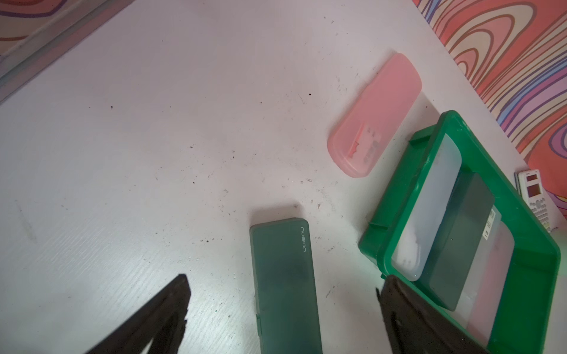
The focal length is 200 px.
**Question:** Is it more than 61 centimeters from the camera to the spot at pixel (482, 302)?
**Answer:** no

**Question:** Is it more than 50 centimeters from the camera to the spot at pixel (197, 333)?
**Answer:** no

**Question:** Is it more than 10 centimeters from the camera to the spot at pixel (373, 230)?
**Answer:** yes

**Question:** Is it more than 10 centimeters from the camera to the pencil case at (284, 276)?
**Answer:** yes

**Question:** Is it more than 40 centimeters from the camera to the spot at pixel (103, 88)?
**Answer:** no

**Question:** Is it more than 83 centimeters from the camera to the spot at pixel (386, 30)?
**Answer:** no

